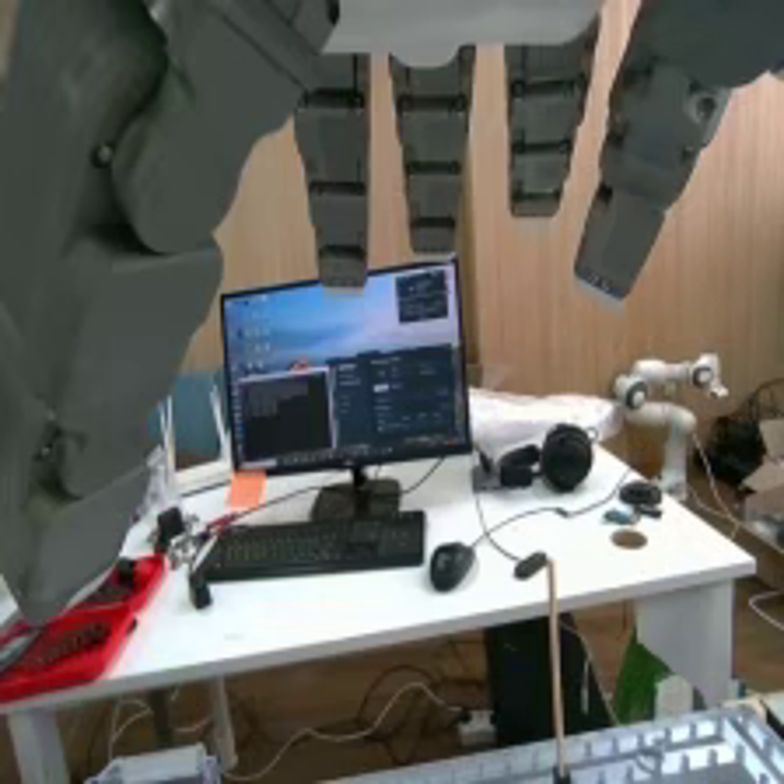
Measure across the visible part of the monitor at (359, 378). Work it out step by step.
Physical size ≈ 53.5 cm
Opposite edges: (230, 391), (463, 368)
Apparent size = √((463 − 230)² + (391 − 368)²) = 234 px
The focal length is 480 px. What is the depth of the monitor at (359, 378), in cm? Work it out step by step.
Depth = focal length × physical size / apparent size = 480 × 53.5 / 234 = 109.7 cm
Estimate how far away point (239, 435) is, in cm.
110.8
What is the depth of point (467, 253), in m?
2.69
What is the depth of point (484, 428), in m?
1.13
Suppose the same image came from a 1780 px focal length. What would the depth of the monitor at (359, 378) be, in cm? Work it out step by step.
Depth = focal length × physical size / apparent size = 1780 × 53.5 / 234 = 407.0 cm
